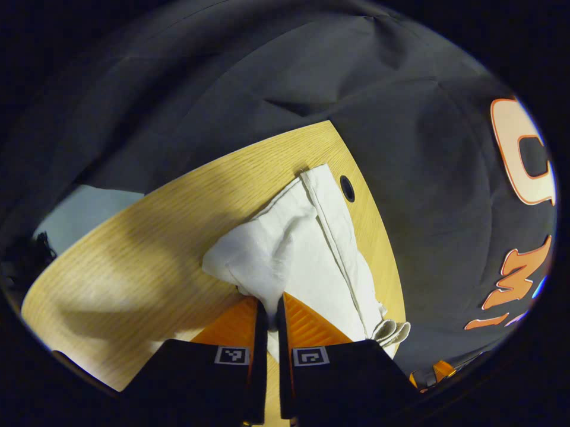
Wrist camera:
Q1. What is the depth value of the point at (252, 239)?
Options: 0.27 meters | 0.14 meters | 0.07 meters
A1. 0.14 meters

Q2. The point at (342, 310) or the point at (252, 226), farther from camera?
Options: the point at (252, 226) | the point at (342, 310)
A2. the point at (342, 310)

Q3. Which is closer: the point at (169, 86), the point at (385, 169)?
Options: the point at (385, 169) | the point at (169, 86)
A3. the point at (169, 86)

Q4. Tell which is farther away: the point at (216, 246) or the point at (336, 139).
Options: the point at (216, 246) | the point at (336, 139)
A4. the point at (336, 139)

